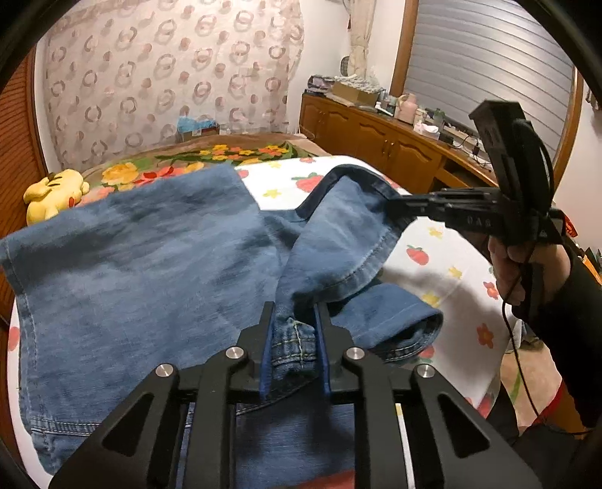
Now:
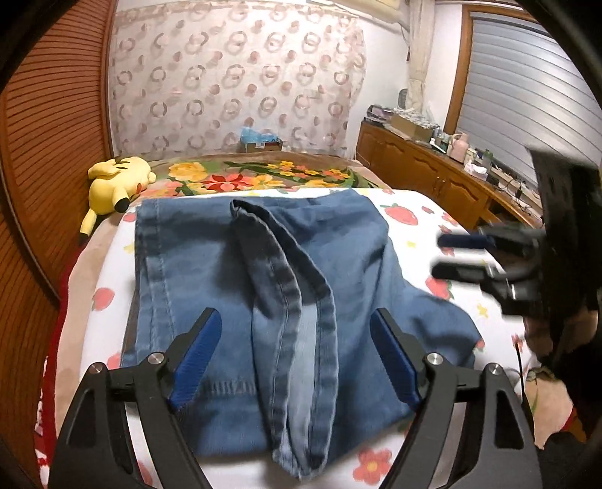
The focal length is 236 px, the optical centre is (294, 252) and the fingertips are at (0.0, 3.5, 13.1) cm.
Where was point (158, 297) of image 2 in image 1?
[29, 334]
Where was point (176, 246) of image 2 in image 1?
[32, 280]
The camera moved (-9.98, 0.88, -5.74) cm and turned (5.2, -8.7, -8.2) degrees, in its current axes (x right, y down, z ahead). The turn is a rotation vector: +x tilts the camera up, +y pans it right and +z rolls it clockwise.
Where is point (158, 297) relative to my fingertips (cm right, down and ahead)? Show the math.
Match in image 1: (29, 334)
Lens distortion: too large to triangulate
Depth by eye ≈ 16.3 cm
Right of the camera ≈ -10.9 cm
Down from the camera ≈ 3.6 cm
From the fingertips = (right, down, depth) − fingertips = (-10.9, 3.6, 16.3) − (0.0, 3.5, 13.1) = (-10.9, 0.1, 3.2) cm
Is that point where the fingertips would close? no
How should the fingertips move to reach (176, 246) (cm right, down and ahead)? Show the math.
Match in image 1: (32, 280)
Lens distortion: too large to triangulate
Depth by eye ≈ 18.6 cm
Right of the camera ≈ -10.2 cm
Down from the camera ≈ -0.6 cm
From the fingertips = (right, down, depth) − fingertips = (-10.2, -0.6, 18.6) − (0.0, 3.5, 13.1) = (-10.2, -4.1, 5.5) cm
Is that point where the fingertips would close? no
